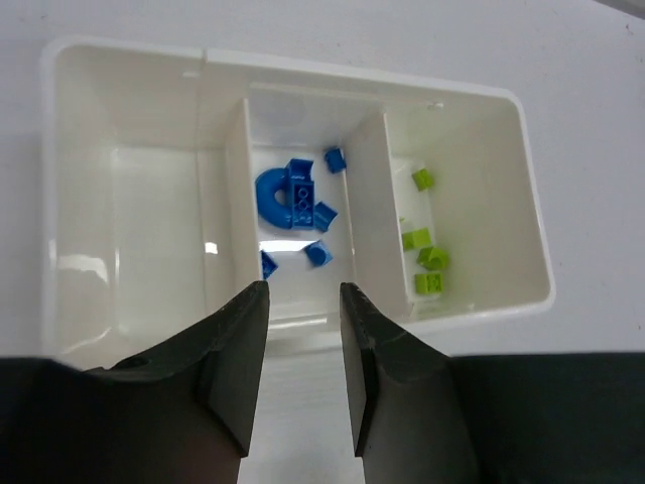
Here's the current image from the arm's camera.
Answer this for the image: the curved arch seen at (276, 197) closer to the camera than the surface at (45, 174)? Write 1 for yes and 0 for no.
0
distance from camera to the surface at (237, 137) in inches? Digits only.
9.1
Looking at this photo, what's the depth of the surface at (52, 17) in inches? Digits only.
9.7
